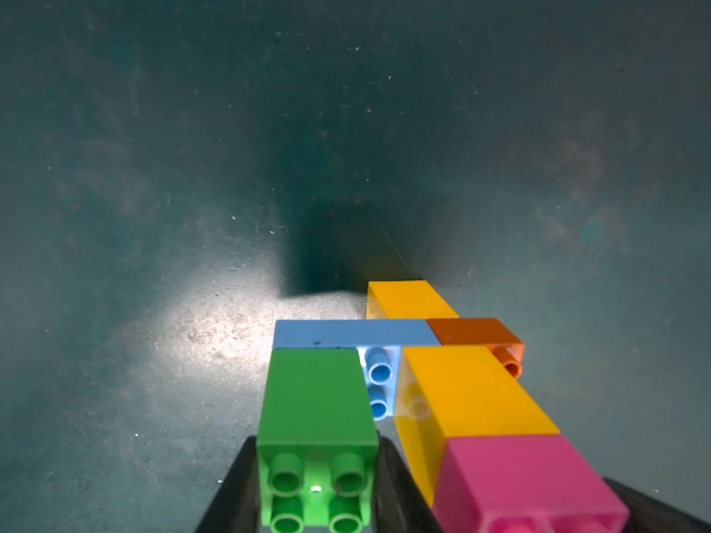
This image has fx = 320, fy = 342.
**Question:** Planning a pinch grasp on the green brick @ (317, 442): how wide is it, in cm? A rough figure will do. Just the number.
**Answer:** 3

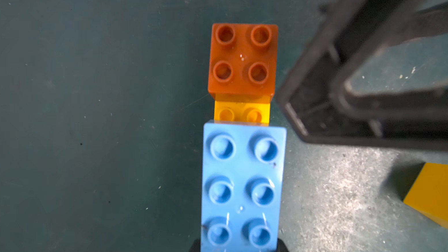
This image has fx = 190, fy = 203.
**Question:** Planning a pinch grasp on the orange brick @ (244, 44): how wide is it, in cm? A rough figure will do. Just the number.
**Answer:** 3

